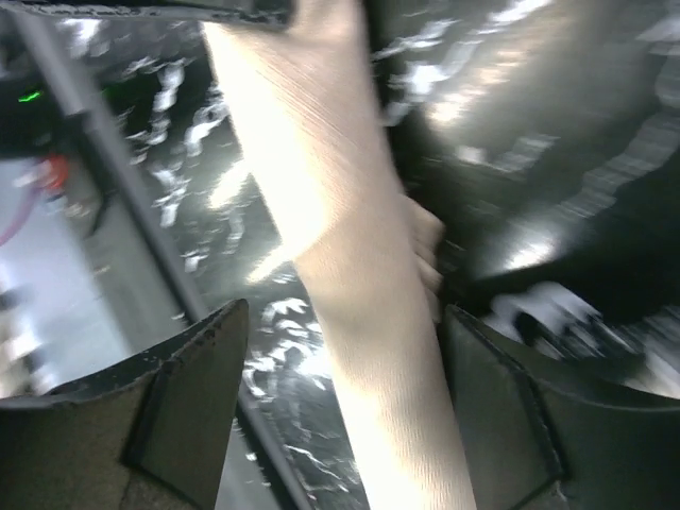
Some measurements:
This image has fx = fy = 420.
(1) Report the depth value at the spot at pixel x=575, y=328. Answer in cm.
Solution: 13 cm.
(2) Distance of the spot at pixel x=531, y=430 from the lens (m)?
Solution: 0.07 m.
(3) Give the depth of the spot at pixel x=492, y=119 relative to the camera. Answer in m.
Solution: 0.13 m.
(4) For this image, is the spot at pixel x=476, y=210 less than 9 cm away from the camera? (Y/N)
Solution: N.
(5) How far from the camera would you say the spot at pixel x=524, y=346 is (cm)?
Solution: 10 cm.
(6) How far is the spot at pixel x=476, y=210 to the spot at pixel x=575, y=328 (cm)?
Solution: 5 cm.
